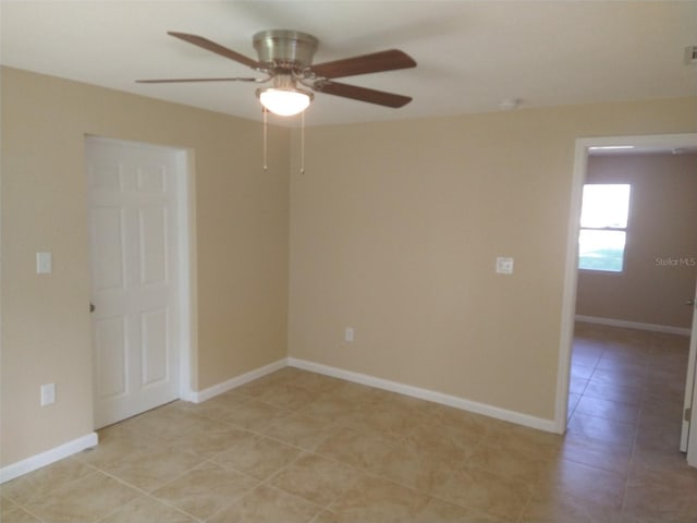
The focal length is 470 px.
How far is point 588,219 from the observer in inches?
278

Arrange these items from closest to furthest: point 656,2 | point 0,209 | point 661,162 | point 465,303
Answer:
point 656,2
point 0,209
point 465,303
point 661,162

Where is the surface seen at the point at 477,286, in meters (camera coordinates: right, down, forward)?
(1.04, 0.20, 3.77)

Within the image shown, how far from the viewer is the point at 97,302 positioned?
129 inches

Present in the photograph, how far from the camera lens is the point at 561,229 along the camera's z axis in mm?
3395

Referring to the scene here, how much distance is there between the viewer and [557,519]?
8.30 ft

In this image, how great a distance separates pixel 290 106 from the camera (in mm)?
1936

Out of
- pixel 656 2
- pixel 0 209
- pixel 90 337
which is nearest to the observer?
pixel 656 2

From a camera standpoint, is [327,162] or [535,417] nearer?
[535,417]

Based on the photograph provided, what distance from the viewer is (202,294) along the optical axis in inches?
152

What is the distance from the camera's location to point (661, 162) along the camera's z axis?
634cm

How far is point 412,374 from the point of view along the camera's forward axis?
4168 millimetres

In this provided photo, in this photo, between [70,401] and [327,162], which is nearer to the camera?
[70,401]

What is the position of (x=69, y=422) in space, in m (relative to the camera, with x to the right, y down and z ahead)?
(-1.80, 1.04, 3.03)

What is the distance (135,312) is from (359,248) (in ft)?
6.42

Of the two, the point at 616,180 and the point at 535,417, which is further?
the point at 616,180

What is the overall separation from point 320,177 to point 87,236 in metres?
2.14

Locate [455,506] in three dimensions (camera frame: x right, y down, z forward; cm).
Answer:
(60, 137, 262)

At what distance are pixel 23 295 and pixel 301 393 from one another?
2.27m

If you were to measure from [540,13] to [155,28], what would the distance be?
1.57 metres

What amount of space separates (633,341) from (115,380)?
6028mm

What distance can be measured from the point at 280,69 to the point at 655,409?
4.09 m

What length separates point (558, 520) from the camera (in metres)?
2.52
